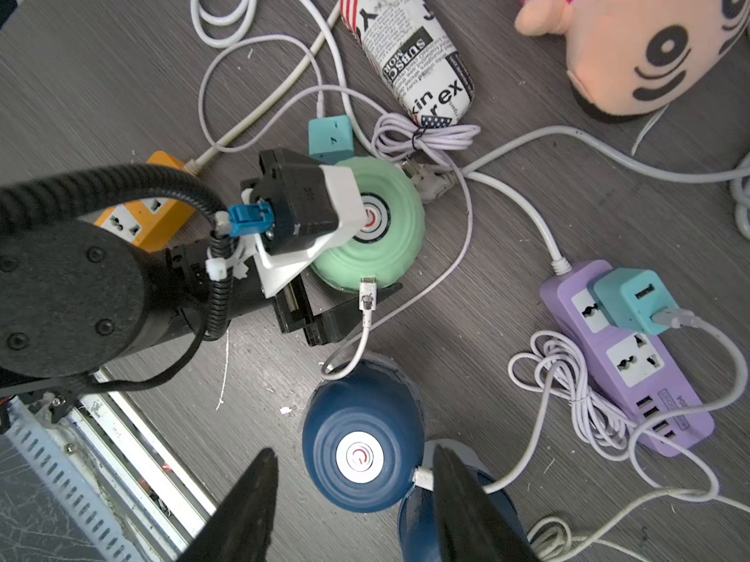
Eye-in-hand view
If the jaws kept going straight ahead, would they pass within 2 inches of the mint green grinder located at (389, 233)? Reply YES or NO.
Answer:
YES
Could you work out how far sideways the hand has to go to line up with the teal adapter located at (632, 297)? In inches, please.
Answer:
The horizontal offset in the image from the tool tip to the teal adapter located at (632, 297) is 7.4 inches to the right.
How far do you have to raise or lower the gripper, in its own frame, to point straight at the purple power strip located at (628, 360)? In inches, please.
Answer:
The TCP, moving up or down in gripper coordinates to center on the purple power strip located at (628, 360), needs to go 3.2 inches down.
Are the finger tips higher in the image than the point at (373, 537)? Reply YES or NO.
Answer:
YES.
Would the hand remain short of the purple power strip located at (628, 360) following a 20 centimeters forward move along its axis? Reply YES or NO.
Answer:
NO
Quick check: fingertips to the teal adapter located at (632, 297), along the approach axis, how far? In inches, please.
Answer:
To be level with the teal adapter located at (632, 297), the gripper must still advance 5.2 inches.
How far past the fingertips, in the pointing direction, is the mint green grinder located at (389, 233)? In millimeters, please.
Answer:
The forward offset of the mint green grinder located at (389, 233) from the gripper's fingertips along the approach axis is 127 millimeters.
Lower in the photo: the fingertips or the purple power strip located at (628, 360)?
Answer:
In the photo, the fingertips appear lower than the purple power strip located at (628, 360).
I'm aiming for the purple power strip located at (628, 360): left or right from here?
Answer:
Compared with the jaws, the purple power strip located at (628, 360) is off to the right.
